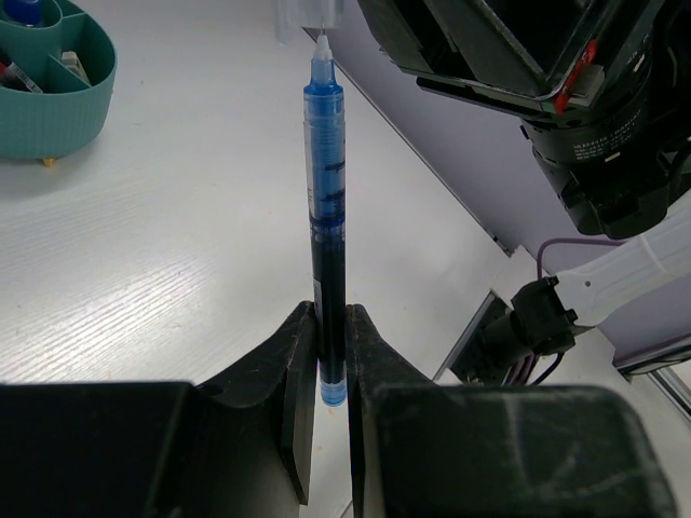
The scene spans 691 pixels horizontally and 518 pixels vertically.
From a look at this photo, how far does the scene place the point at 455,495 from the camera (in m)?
0.029

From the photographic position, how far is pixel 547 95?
0.366 ft

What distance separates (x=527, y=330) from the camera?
0.530 meters

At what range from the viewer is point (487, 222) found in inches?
32.84

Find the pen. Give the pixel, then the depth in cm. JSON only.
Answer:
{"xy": [327, 216], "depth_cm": 10.5}

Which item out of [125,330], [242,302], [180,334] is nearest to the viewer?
[125,330]

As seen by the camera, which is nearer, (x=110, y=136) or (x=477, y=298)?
(x=110, y=136)

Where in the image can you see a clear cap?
(311, 13)

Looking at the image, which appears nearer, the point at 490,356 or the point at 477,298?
the point at 490,356

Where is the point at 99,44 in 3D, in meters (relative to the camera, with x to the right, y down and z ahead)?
(-0.235, -0.208, 0.395)

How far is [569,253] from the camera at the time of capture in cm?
77.5

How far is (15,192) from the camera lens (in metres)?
0.365

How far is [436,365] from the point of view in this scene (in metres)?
0.537

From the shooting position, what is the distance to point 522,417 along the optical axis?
32mm

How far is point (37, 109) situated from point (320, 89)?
349mm

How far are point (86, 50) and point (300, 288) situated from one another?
0.316 m

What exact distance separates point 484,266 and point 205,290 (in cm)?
48.2

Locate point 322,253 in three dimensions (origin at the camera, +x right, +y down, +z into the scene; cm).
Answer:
(-0.7, -0.3, 11.2)

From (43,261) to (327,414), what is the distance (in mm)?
287
